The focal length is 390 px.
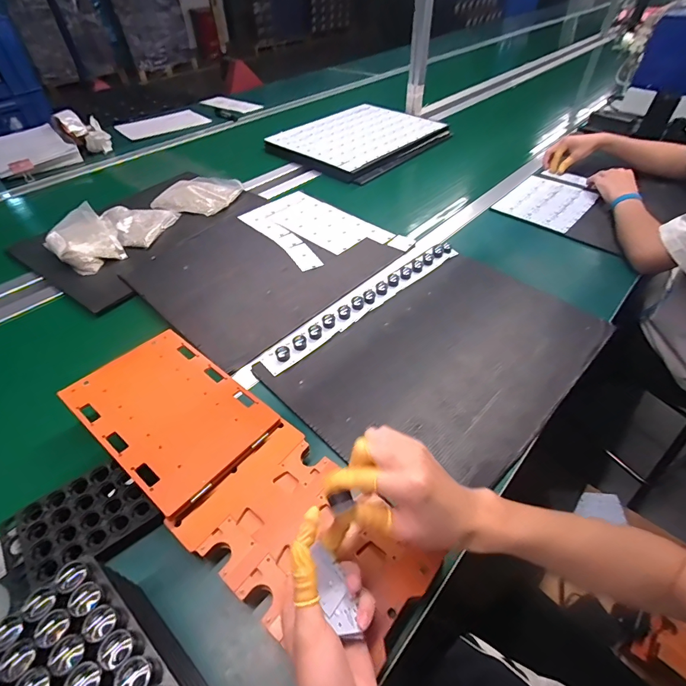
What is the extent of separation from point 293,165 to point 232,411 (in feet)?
2.843

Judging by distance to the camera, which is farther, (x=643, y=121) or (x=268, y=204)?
(x=643, y=121)

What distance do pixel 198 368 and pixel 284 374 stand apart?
0.401ft

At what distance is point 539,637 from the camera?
2.450 feet

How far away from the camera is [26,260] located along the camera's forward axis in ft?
2.597

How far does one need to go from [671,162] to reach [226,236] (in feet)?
3.582

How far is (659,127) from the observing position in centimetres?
119.0

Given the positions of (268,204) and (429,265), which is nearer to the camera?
(429,265)

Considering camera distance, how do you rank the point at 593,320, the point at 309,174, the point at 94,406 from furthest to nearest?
the point at 309,174, the point at 593,320, the point at 94,406

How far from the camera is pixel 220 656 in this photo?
0.359m

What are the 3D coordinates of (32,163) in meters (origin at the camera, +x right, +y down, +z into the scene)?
(-0.836, -0.483, 1.045)

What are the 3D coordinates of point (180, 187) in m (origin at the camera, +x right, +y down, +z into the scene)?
(-0.395, -0.377, 0.940)

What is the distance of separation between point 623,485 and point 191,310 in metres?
1.217

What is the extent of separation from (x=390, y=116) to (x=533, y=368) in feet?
3.422

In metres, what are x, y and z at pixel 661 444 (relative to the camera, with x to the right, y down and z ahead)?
(0.996, 0.316, 1.212)

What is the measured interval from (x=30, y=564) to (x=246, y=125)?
136.4 centimetres

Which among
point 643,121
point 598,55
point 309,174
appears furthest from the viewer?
point 598,55

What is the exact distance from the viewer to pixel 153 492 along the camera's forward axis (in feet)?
1.337

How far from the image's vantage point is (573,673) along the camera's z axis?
0.708m

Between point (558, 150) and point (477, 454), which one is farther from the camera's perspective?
point (558, 150)

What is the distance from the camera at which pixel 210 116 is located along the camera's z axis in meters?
1.398

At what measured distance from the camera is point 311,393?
55.8 cm

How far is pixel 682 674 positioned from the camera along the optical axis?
0.682 meters
